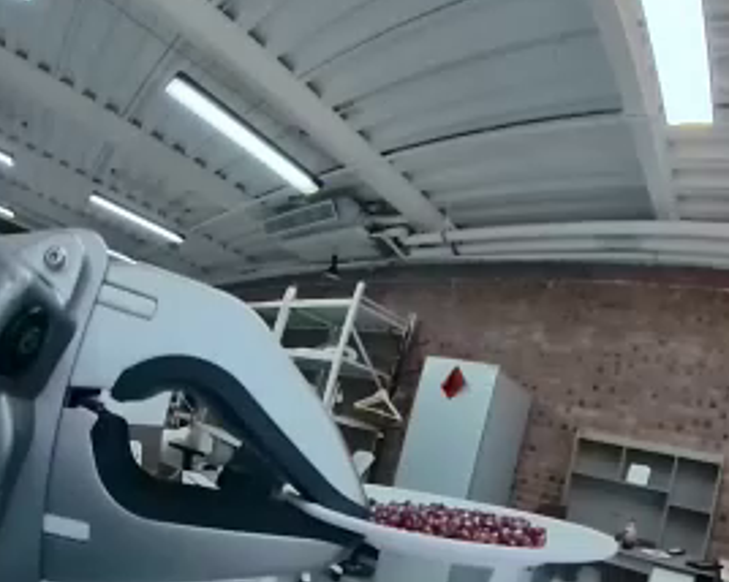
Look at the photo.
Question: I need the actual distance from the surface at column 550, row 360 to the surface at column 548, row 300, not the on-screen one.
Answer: 0.45 m

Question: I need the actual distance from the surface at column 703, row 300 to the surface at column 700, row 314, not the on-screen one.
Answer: 0.09 m

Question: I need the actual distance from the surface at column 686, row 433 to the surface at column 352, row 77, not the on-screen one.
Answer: 2.82 m

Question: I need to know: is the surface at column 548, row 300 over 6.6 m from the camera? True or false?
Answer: false

